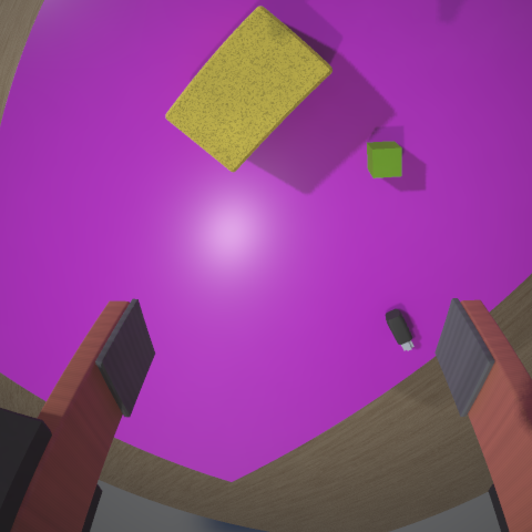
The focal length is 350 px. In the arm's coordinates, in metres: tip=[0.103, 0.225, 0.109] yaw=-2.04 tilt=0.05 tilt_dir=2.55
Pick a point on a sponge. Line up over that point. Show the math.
Sponge: pixel (247, 89)
Spot straight below the gripper: (296, 152)
Error right in the image ≈ -0.029 m
Error up in the image ≈ 0.051 m
Image right, in the arm's axes = (cos(yaw), sin(yaw)) = (cos(-2.04), sin(-2.04)) = (-0.452, -0.892)
Image up, in the arm's axes = (-sin(yaw), cos(yaw)) = (0.892, -0.452)
Move = error right * image right + error up * image up = -0.029 * (-0.452, -0.892) + 0.051 * (0.892, -0.452) = (0.059, 0.003) m
New position = tip + move = (0.103, 0.225) + (0.059, 0.003) = (0.162, 0.228) m
Length of the move = sqrt(0.059^2 + 0.003^2) = 0.059 m
Already lined up (within 0.02 m)? 0.059 >= 0.02, so no
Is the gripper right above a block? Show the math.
Block: pixel (385, 159)
Spot straight below the gripper: (296, 152)
Error right in the image ≈ 0.062 m
Error up in the image ≈ 0.002 m
Image right, in the arm's axes = (cos(yaw), sin(yaw)) = (cos(-2.04), sin(-2.04)) = (-0.452, -0.892)
Image up, in the arm's axes = (-sin(yaw), cos(yaw)) = (0.892, -0.452)
Move = error right * image right + error up * image up = 0.062 * (-0.452, -0.892) + 0.002 * (0.892, -0.452) = (-0.026, -0.056) m
New position = tip + move = (0.103, 0.225) + (-0.026, -0.056) = (0.077, 0.169) m
Length of the move = sqrt((-0.026)^2 + (-0.056)^2) = 0.062 m
Lined up (within 0.02 m)? 0.062 >= 0.02, so no
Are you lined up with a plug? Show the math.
Plug: pixel (399, 328)
Spot straight below the gripper: (296, 152)
Error right in the image ≈ 0.101 m
Error up in the image ≈ -0.166 m
Image right, in the arm's axes = (cos(yaw), sin(yaw)) = (cos(-2.04), sin(-2.04)) = (-0.452, -0.892)
Image up, in the arm's axes = (-sin(yaw), cos(yaw)) = (0.892, -0.452)
Move = error right * image right + error up * image up = 0.101 * (-0.452, -0.892) + (-0.166) * (0.892, -0.452) = (-0.194, -0.015) m
New position = tip + move = (0.103, 0.225) + (-0.194, -0.015) = (-0.091, 0.210) m
Length of the move = sqrt((-0.194)^2 + (-0.015)^2) = 0.195 m
Lined up (within 0.02 m)? 0.195 >= 0.02, so no
